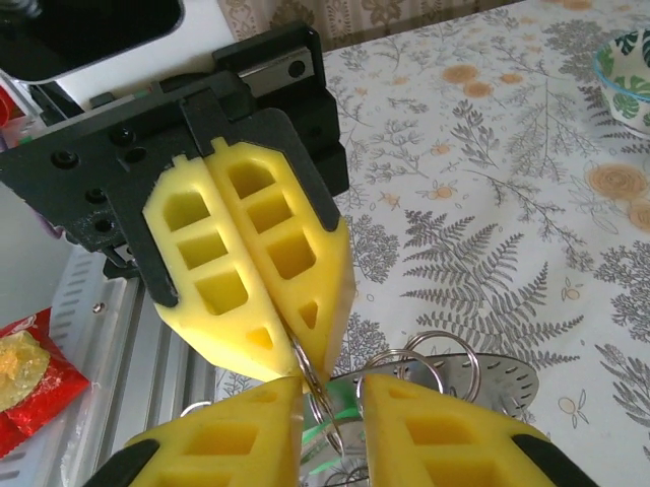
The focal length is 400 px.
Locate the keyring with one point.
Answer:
[474,370]

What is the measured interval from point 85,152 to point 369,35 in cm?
60.9

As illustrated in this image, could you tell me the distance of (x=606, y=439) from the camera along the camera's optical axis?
199mm

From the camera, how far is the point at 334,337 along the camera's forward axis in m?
0.099

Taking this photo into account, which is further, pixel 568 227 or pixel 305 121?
pixel 568 227

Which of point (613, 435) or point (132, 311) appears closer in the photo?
point (613, 435)

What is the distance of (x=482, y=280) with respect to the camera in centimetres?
27.3

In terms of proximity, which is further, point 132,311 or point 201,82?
point 132,311

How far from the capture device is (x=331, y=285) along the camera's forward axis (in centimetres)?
9.8

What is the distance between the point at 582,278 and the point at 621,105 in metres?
0.150

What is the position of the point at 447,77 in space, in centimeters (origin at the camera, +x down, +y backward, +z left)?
(-18.8, -44.7, -13.5)

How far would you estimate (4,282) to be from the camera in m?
0.371

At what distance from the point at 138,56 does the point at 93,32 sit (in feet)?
0.055

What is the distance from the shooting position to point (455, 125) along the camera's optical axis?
38.8 cm

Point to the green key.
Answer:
[343, 421]

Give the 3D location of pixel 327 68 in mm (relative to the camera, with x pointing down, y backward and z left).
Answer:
(-230, -521, 1)

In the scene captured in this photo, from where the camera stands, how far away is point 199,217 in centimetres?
10.8

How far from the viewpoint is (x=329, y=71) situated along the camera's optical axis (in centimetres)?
51.3

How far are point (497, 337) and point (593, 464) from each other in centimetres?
7.7
